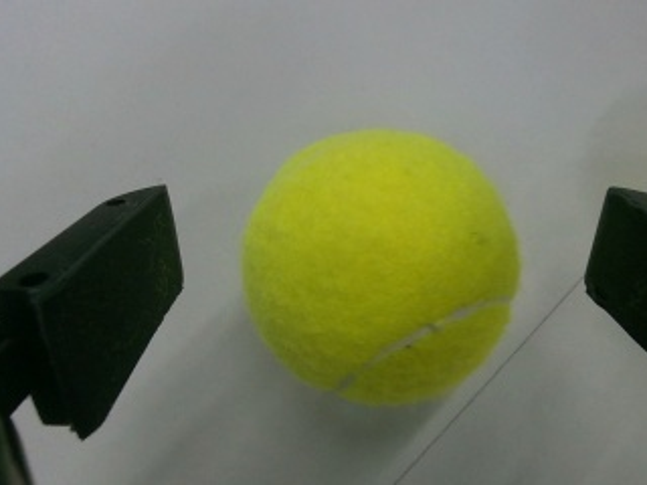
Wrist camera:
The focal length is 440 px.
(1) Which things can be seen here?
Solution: A tennis ball, two dark gripper jaws and a pale surface with a thin dark line are in view.
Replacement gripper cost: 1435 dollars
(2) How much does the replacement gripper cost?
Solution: 1435 dollars
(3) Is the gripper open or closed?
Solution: The gripper is open.
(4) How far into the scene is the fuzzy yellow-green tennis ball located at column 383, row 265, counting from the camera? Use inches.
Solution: 3.1
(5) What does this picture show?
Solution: A yellow-green tennis ball sits on a pale surface between the two dark jaws of a gripper.
